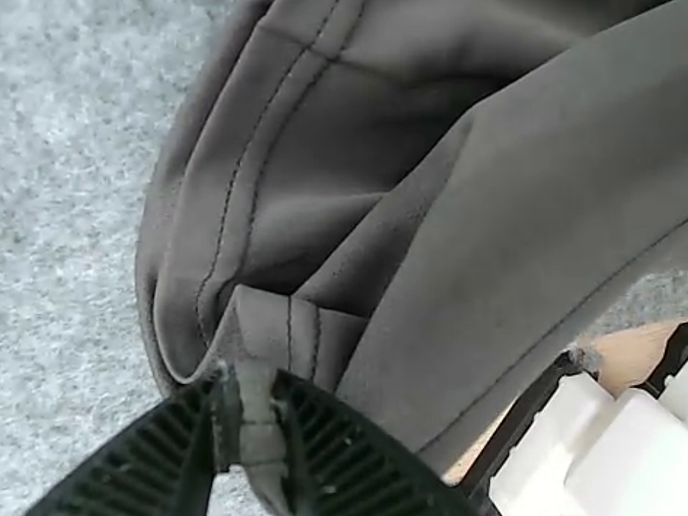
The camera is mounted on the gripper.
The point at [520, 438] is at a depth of 9.3 in.
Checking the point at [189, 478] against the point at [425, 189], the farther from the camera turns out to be the point at [425, 189].
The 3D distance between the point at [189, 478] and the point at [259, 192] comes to 2.8 in.
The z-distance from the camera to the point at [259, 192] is 5.9 in.
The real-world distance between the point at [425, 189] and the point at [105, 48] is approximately 3.0 in.
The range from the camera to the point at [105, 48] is 5.2 in.
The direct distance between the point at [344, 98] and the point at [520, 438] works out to 5.8 in.
